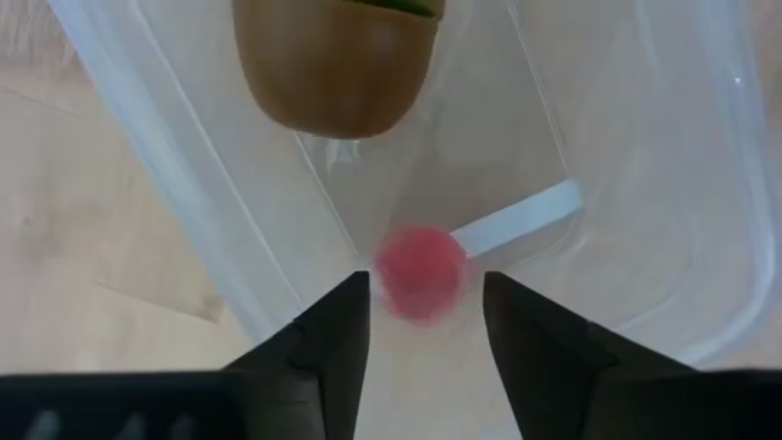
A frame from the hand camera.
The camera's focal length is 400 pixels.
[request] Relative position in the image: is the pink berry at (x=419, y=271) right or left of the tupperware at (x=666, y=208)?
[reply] Left.
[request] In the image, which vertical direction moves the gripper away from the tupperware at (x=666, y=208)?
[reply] Down.
